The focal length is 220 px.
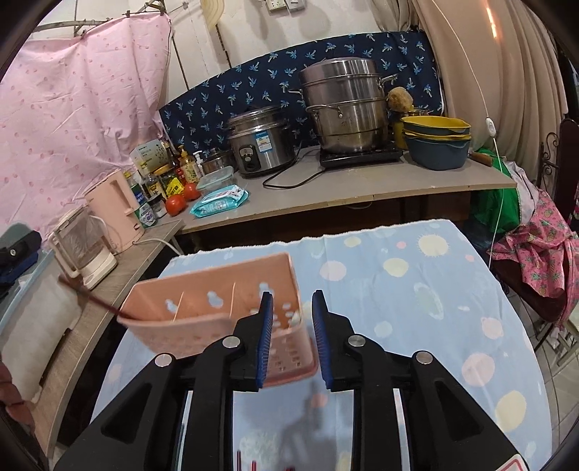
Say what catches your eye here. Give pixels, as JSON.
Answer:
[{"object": "holder", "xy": [217, 311]}, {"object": "dark red chopstick", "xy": [90, 299]}]

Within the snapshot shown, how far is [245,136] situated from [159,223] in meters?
0.477

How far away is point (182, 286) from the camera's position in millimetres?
221

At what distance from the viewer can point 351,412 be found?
18.2cm

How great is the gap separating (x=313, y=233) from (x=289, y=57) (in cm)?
80.8

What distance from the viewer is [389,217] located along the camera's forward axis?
653mm

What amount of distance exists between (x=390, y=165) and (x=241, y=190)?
48.4 cm

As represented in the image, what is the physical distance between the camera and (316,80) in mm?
556

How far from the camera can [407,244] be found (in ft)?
1.217

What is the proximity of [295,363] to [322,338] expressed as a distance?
16.0cm

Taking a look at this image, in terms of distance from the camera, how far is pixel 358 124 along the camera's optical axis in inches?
23.85

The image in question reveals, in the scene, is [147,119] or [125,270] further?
[147,119]

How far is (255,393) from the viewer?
0.224 m

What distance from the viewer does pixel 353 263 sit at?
0.372 m

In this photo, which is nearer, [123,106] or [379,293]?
[379,293]

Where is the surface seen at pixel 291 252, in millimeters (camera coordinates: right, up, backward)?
(0, -17, -437)

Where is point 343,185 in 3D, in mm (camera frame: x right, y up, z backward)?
(143, 160, -588)

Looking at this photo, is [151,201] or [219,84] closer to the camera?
[151,201]
